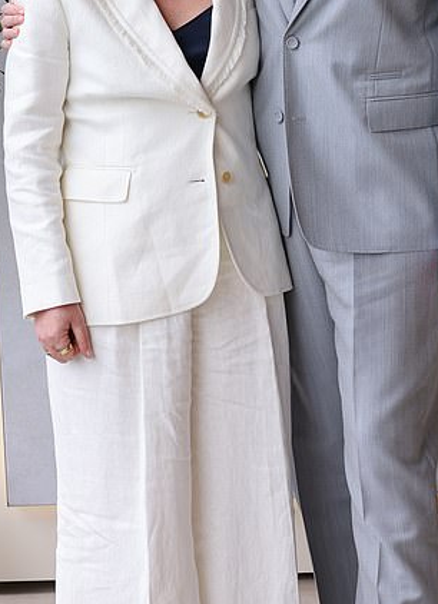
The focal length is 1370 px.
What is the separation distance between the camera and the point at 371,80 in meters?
2.38

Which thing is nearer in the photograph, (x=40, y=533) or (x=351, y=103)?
(x=351, y=103)

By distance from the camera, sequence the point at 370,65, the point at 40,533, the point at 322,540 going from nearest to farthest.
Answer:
the point at 370,65
the point at 322,540
the point at 40,533

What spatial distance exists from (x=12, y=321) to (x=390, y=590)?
1249 millimetres

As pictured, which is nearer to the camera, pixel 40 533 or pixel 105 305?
pixel 105 305

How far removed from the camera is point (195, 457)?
8.38 feet

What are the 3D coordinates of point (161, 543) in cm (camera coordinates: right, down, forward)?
(-10, 43, 248)

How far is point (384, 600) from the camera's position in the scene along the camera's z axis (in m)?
2.53

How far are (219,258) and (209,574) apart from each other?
1.98ft

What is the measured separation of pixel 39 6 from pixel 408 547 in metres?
1.17

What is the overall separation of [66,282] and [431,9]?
804 mm

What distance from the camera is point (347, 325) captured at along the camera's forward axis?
2.49 m

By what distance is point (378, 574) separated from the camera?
2.54 metres

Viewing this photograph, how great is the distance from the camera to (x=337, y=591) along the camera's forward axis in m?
2.83

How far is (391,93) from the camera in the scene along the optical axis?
7.84ft

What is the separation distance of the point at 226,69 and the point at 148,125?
177 millimetres

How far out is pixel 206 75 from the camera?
240 centimetres

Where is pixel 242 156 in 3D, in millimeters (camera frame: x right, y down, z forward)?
(43, -262, 2467)

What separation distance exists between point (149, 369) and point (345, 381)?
369 mm

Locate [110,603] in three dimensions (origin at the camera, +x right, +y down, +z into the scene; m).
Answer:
(-0.19, 0.54, 2.51)

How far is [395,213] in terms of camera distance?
7.94 ft

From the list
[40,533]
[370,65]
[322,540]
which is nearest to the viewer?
[370,65]
